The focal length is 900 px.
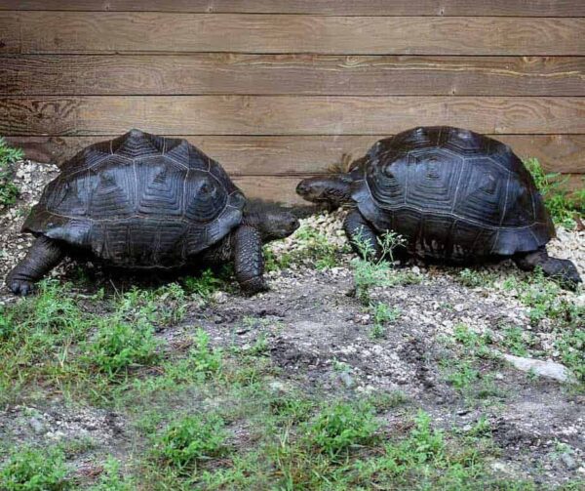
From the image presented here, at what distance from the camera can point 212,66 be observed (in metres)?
7.17

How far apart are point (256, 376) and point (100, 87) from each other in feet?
10.8

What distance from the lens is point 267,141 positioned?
7402 millimetres

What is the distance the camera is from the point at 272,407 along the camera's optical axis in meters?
4.46

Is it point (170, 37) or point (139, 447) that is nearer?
point (139, 447)

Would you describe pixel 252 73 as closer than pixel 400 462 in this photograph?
No

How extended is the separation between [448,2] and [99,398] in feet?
14.7

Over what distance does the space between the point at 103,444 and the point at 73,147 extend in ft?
11.8

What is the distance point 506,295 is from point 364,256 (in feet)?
3.49

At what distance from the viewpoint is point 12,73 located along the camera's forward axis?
697 centimetres

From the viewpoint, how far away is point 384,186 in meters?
6.82

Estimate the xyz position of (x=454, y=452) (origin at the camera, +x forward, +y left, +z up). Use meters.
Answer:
(4.13, -0.74, -0.95)

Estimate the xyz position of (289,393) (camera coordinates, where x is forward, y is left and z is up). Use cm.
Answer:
(459, 2, -75)

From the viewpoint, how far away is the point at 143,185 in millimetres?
6133

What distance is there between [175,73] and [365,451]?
13.1 ft

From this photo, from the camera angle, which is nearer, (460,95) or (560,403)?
(560,403)

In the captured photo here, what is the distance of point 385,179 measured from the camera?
6816 mm

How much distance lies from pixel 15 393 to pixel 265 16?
12.6ft

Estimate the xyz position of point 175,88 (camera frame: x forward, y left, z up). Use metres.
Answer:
(7.16, 0.93, 1.25)

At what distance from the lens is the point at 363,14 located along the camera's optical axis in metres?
7.23

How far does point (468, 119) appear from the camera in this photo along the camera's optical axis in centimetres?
754
